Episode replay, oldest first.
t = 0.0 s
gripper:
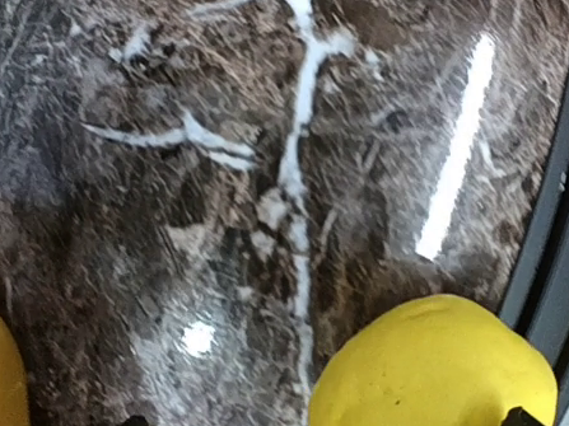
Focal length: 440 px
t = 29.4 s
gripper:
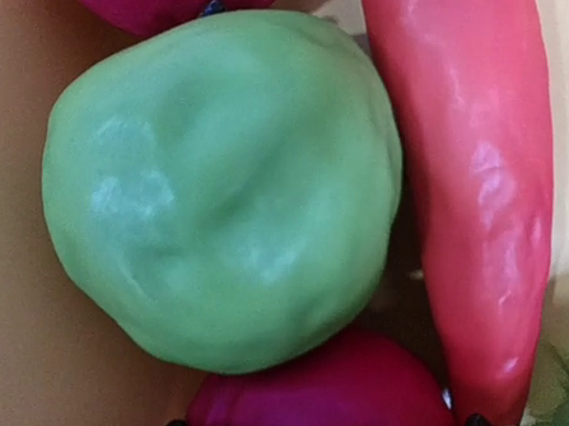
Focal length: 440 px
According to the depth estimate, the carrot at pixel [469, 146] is 81 mm from the camera.
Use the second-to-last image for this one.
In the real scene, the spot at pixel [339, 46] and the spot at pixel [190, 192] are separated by 77 mm, point to point.
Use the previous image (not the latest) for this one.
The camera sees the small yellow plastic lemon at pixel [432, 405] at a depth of 103 mm.
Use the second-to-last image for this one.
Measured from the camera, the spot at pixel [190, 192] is 162 mm away.
